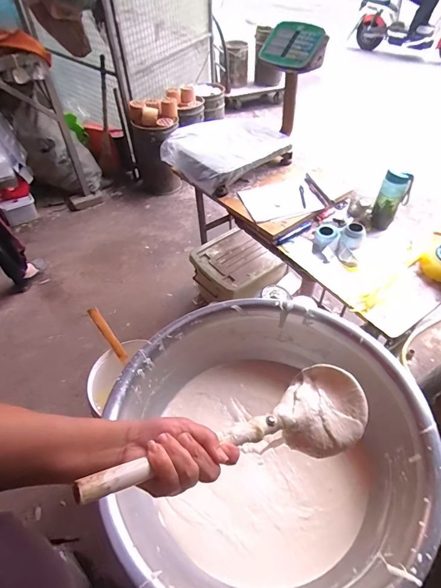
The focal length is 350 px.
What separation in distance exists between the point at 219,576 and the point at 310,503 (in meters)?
0.20

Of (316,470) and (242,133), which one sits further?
(242,133)

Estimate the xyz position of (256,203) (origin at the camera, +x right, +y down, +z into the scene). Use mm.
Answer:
(118, -300, 1154)

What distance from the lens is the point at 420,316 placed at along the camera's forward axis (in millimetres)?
890

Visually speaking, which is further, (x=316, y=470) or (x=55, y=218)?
(x=55, y=218)

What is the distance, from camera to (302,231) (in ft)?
3.65

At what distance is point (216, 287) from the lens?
152.0 cm

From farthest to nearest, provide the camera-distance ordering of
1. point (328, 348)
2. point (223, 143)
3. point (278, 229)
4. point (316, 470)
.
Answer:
1. point (223, 143)
2. point (278, 229)
3. point (328, 348)
4. point (316, 470)

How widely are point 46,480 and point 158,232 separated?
1.90 metres

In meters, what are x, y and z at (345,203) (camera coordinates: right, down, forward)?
(0.430, -0.313, 1.207)

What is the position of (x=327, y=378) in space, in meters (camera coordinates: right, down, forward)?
(0.143, 0.113, 0.468)

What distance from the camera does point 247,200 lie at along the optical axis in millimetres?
1161

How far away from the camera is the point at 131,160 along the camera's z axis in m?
2.62

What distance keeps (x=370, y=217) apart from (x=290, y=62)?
0.66m

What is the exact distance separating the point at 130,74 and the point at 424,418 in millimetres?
2628

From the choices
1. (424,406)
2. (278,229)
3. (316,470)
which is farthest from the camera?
(278,229)

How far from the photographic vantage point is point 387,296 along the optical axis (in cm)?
91.9

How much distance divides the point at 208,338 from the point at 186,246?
1332 mm

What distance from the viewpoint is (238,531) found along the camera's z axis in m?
0.62

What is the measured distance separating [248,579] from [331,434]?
0.35m

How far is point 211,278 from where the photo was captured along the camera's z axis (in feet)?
5.04

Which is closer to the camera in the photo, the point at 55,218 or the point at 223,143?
the point at 223,143

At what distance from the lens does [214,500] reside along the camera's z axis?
656 mm
